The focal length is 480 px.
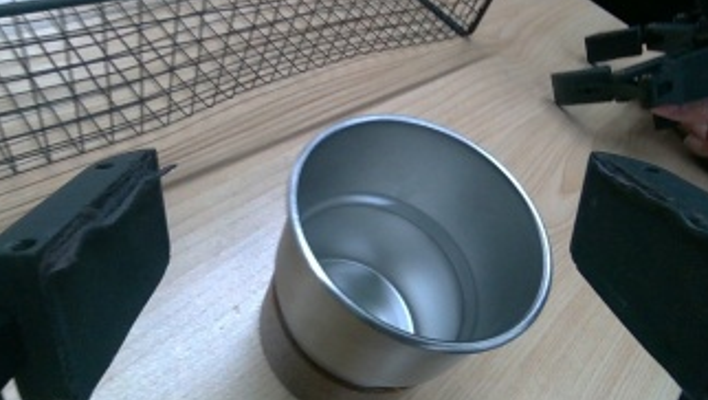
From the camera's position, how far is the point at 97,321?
0.07 meters

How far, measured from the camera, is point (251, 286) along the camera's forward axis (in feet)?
0.65

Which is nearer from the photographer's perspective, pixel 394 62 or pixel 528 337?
pixel 528 337

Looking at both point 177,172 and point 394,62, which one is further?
point 394,62

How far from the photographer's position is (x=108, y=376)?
0.16 meters

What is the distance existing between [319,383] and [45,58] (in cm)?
21.4

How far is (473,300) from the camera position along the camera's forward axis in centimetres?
17.3

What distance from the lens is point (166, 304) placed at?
18.4cm

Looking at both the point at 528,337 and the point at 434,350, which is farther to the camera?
the point at 528,337

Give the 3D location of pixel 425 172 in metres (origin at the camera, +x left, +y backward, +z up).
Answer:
(-0.026, -0.175, 0.010)

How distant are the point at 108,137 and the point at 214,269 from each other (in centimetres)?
8.5

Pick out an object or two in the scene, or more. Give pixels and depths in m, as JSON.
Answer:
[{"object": "cup", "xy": [414, 256], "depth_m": 0.198}]

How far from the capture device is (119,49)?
0.26m

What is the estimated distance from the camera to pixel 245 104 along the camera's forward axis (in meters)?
0.26

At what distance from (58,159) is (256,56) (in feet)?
0.42

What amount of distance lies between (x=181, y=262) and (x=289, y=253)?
0.286 ft

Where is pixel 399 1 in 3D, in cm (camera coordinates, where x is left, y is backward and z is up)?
(-3.6, -37.8, 16.0)

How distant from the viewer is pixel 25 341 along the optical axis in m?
0.06
